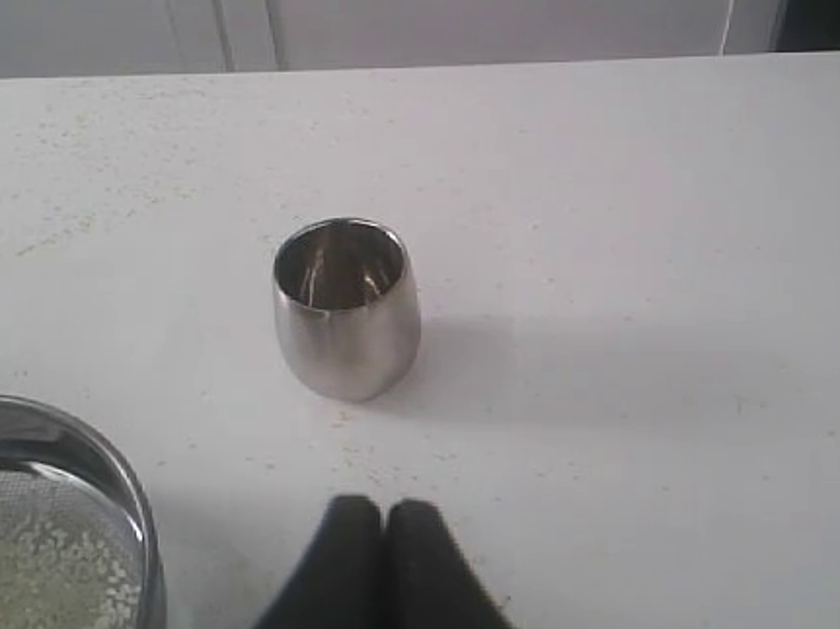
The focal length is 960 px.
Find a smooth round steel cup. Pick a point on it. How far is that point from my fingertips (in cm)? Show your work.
Where the fingertips would meet: pixel (379, 572), depth: about 12.0 cm
Smooth round steel cup: pixel (343, 287), depth: about 50.4 cm
Forward = object depth - fingertip depth = 50.4 - 12.0 = 38.4 cm
Right of the fingertips: about -2.0 cm
Down from the fingertips: about -4.8 cm
Straight-line distance = sqrt(forward^2 + right^2 + down^2) = sqrt(38.4^2 + (-2.0)^2 + (-4.8)^2) = 38.8 cm
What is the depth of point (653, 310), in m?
0.52
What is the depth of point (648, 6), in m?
1.10
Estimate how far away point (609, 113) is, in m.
0.65
